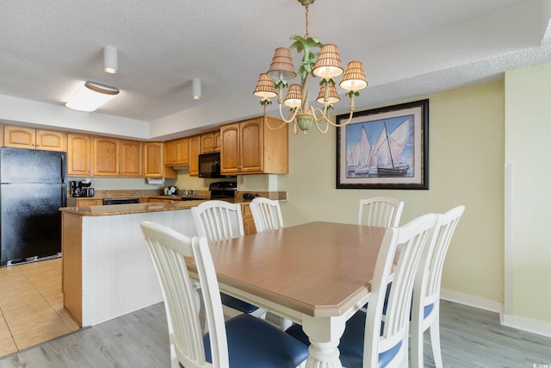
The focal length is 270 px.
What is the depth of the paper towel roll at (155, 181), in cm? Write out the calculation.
Endpoints: (146, 181), (164, 181)
Real size ≈ 38.6 cm
Apparent size = 164 − 146 = 18 px
Distance = focal length × real size ÷ apparent size = 270 × 38.6 ÷ 18 = 579.0 cm
